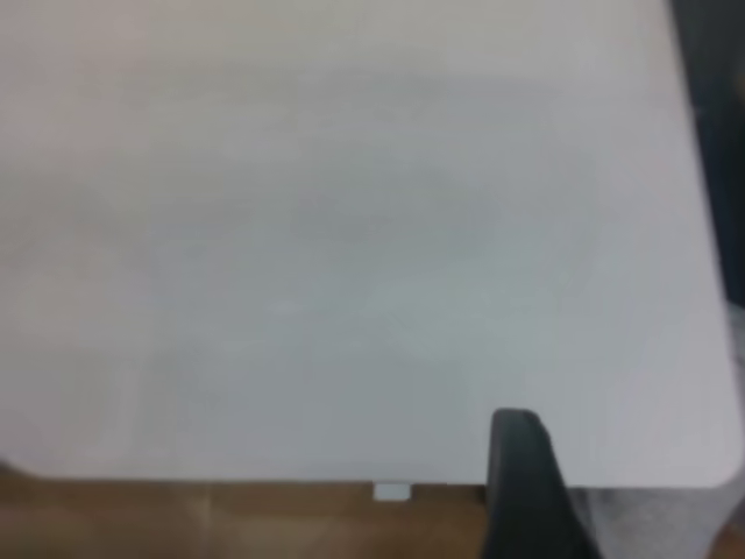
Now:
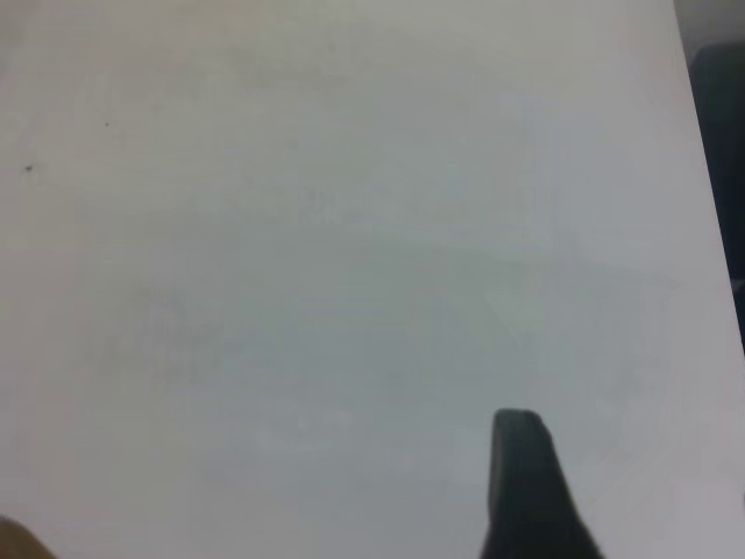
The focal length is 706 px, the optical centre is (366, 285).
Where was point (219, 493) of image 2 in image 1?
[175, 391]
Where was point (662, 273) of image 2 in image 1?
[634, 124]
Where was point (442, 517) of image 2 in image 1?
[408, 398]
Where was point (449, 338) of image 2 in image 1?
[409, 211]
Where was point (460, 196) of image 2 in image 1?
[415, 46]
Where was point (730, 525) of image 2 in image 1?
[694, 385]
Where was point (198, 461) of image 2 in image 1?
[149, 360]
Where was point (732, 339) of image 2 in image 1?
[703, 193]
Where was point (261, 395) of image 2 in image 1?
[210, 286]
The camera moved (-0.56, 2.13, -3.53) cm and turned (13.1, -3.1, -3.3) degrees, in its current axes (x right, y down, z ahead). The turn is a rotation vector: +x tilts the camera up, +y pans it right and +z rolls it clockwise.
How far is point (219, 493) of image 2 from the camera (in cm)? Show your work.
Match in image 1: (175, 391)
Lens distortion: small
With the camera's turn undone = (175, 391) rotated by (-13.1, 3.1, 3.3) degrees = (194, 551)
Disparity in y = 551 - 493 = 58 px
Pixels from centre = 551 - 285 = 266 px
Depth = (focal length * move down - pixels from centre * move ahead) / disparity = (706 * 2.13 - 266 * (-3.53)) / 58 = (1503.78 - (-938.98)) / 58 = 2442.76 / 58 = 42.1 cm
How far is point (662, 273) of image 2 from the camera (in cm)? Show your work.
Match in image 1: (634, 124)
Lens distortion: small
With the camera's turn undone = (634, 124) rotated by (-13.1, 3.1, 3.3) degrees = (676, 303)
Disparity in y = 303 - 273 = 30 px
Pixels from centre = 303 - 285 = 18 px
Depth = (focal length * move down - pixels from centre * move ahead) / disparity = (706 * 2.13 - 18 * (-3.53)) / 30 = (1503.78 - (-63.54)) / 30 = 1567.32 / 30 = 52.2 cm
